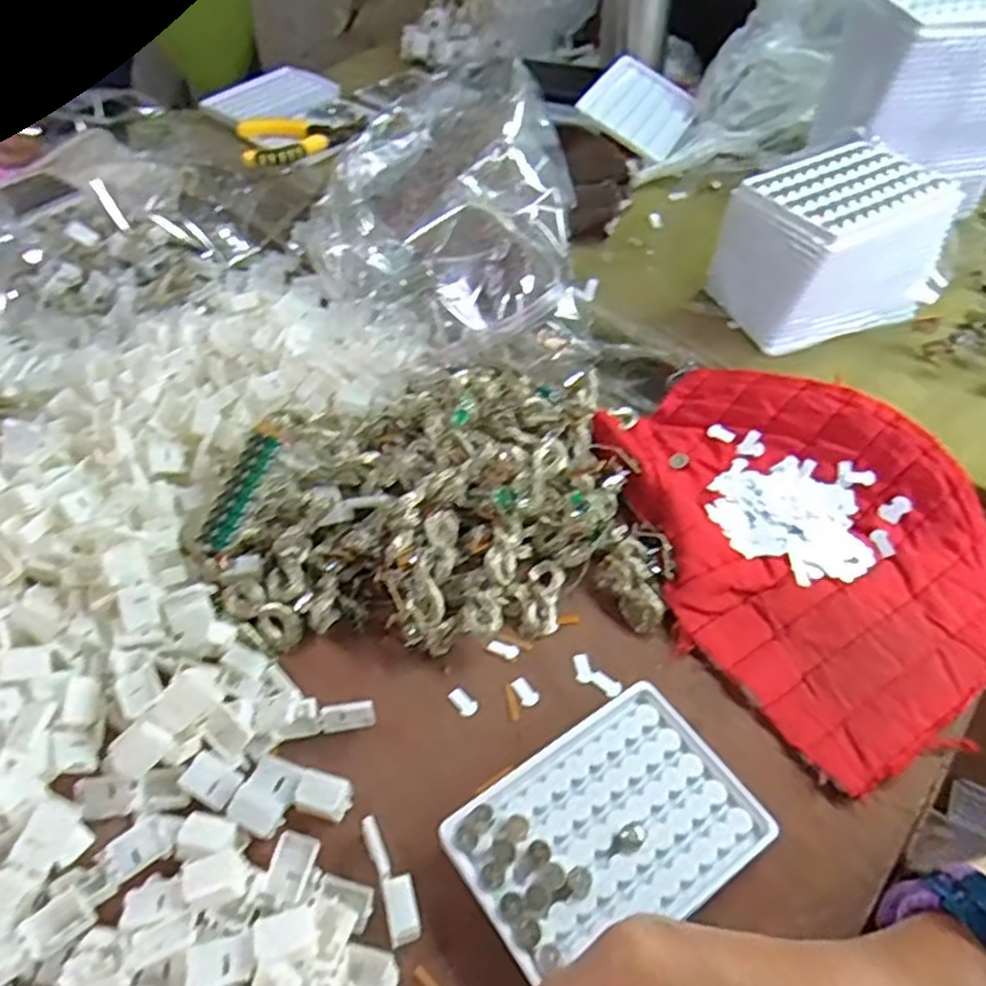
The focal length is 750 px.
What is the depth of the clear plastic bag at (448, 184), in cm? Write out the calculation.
Endpoints: (471, 64), (471, 343)
Actual span ≈ 20.7 cm
Span in the image = 343 - 64 = 279 px
Depth = focal length * actual span / span in the image = 750 * 20.7 / 279 = 55.6 cm
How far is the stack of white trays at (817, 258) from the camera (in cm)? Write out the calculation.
Endpoints: (717, 240), (946, 240)
Actual span ≈ 16.5 cm
Span in the image = 946 - 717 = 229 px
Depth = focal length * actual span / span in the image = 750 * 16.5 / 229 = 54.0 cm
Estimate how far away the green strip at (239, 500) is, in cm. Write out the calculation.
Endpoints: (272, 429), (207, 554)
Actual span ≈ 8.7 cm
Span in the image = sqrt((272 - 207)^2 + (554 - 429)^2) = 141 px
Depth = focal length * actual span / span in the image = 750 * 8.7 / 141 = 46.3 cm
